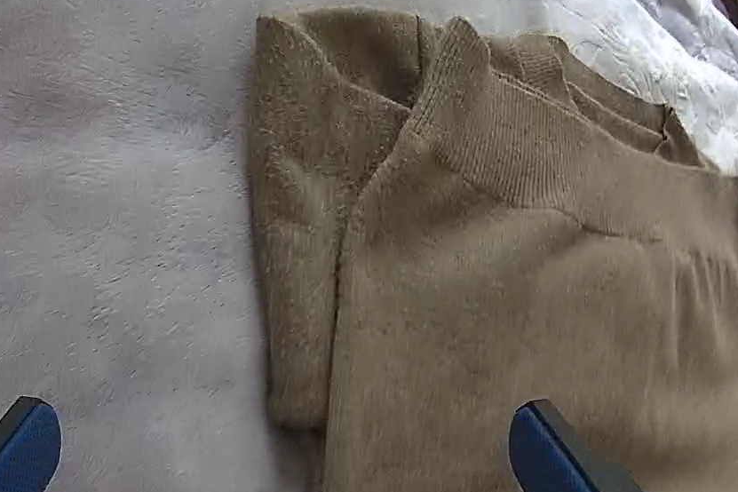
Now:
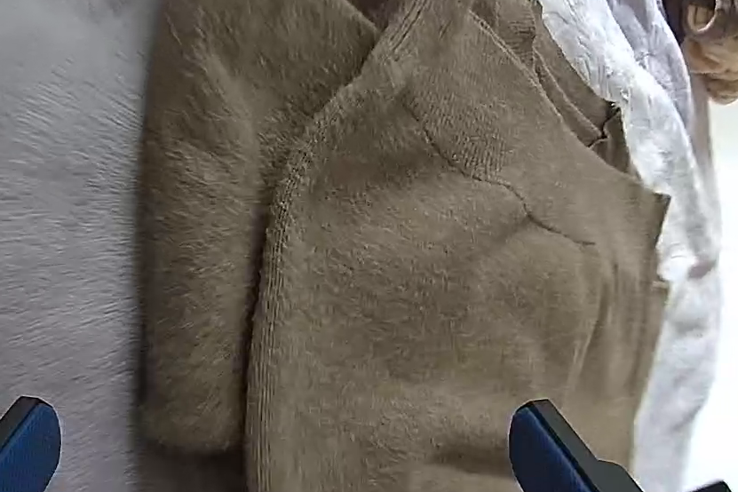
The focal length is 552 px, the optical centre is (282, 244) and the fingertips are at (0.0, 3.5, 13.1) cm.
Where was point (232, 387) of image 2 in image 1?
[330, 379]
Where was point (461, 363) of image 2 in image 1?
[534, 356]
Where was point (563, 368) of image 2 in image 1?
[639, 354]
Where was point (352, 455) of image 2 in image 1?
[427, 431]
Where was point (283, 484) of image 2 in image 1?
[350, 451]
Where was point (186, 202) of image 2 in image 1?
[283, 258]
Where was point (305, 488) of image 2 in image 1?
[376, 455]
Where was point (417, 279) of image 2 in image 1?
[475, 293]
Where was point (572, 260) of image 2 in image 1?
[635, 258]
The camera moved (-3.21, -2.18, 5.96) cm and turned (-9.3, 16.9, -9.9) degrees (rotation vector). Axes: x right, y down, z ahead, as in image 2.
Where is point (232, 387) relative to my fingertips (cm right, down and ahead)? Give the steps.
Same point in image 1: (330, 379)
Lens distortion: small
Without the rotation = (330, 379) rotated by (9.3, -16.9, 9.9) degrees = (150, 281)
Shift in y = 281 − 387 = -106 px
Pixels from centre = 281 − 244 = 37 px
Depth = (focal length × move down − pixels from centre × move ahead) / shift = (552 × (-2.18) − 37 × 5.96) / (-106) = (-1203.36 − 220.52) / (-106) = -1423.88 / (-106) = 13.4 cm
Right of the camera ≈ -1.3 cm
Down from the camera ≈ 3.6 cm
From the fingertips = (right, down, depth) − fingertips = (-1.3, 3.6, 13.4) − (0.0, 3.5, 13.1) = (-1.3, 0.1, 0.3) cm
Between the fingers? yes
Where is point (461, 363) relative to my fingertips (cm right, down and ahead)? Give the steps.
Same point in image 1: (534, 356)
Lens distortion: too large to triangulate
Estimated depth ≈ 19.9 cm
Right of the camera ≈ 6.8 cm
Down from the camera ≈ 4.5 cm
From the fingertips = (right, down, depth) − fingertips = (6.8, 4.5, 19.9) − (0.0, 3.5, 13.1) = (6.8, 1.0, 6.8) cm
Between the fingers? no
